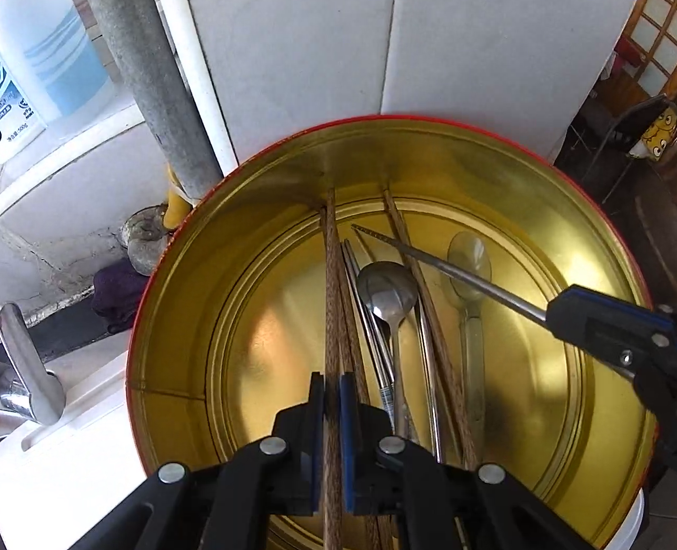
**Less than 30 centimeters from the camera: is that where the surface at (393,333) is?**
yes

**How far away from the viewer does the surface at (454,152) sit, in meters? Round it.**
0.19 meters

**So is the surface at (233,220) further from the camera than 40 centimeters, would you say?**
no

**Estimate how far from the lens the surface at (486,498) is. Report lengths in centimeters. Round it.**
5 centimeters

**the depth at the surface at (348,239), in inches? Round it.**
9 inches

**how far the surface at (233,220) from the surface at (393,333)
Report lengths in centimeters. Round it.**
11 centimeters

